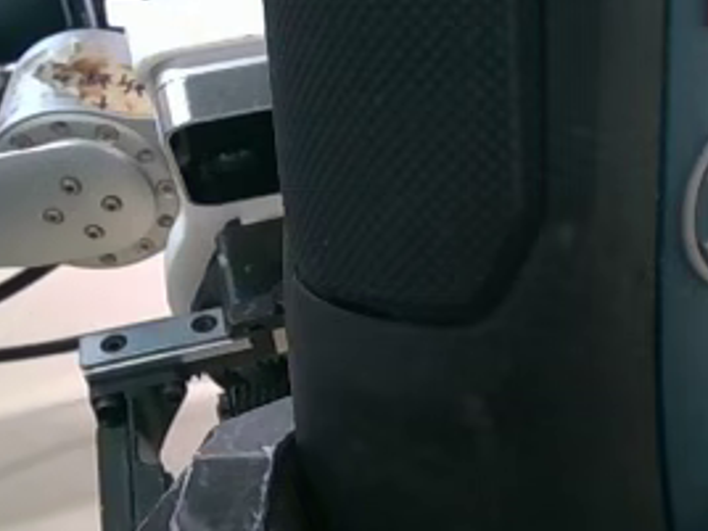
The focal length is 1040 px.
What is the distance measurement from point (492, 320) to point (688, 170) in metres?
0.015

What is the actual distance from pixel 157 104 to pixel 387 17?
6.54 inches

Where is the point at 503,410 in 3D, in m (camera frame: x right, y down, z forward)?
(0.010, 0.009, 0.066)

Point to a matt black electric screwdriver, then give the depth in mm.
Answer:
(521, 194), 62 mm

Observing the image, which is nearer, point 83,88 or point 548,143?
point 548,143

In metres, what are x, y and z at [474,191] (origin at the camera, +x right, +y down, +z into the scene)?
(0.007, -0.004, 0.063)

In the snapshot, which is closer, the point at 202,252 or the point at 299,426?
the point at 299,426

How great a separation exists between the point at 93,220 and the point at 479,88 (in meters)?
0.254

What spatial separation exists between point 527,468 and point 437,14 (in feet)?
0.096

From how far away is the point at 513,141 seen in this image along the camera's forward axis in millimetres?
61

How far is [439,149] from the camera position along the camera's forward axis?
6.4 centimetres

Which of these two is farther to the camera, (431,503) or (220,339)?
(220,339)

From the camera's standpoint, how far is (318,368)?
0.075 m

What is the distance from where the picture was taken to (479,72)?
2.42 inches

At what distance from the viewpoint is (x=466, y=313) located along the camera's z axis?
65 millimetres

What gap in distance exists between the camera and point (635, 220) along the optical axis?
61 mm

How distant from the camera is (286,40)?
0.070 metres

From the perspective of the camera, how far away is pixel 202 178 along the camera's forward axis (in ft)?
0.732
